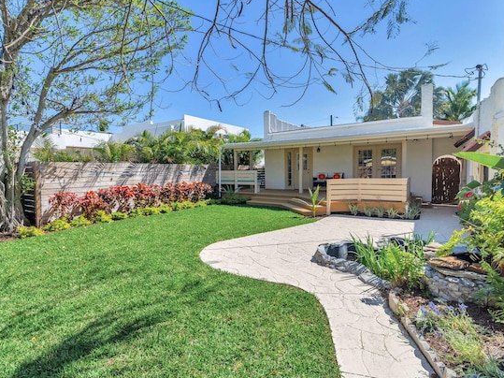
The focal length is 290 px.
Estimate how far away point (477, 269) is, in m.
3.461
